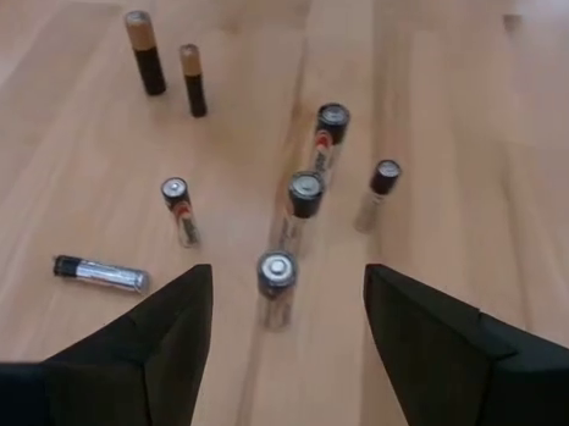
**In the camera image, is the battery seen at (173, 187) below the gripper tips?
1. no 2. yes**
1

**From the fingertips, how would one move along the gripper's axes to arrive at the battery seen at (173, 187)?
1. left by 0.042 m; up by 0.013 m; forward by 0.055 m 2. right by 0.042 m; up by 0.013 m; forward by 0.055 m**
1

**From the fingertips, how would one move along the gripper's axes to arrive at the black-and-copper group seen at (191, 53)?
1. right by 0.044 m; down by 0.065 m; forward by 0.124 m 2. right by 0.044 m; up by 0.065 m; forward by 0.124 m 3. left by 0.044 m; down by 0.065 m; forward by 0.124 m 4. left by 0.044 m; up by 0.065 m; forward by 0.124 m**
4

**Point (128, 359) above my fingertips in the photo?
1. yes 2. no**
2

